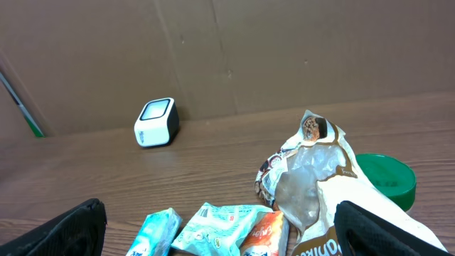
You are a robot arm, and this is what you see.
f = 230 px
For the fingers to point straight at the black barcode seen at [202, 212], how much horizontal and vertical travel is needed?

left: 3.2 cm and down: 16.7 cm

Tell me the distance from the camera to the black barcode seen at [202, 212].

31.5 cm

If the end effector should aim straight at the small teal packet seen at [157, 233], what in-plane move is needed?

left: 8.5 cm and down: 16.8 cm

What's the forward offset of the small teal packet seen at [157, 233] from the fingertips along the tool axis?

13.2 cm

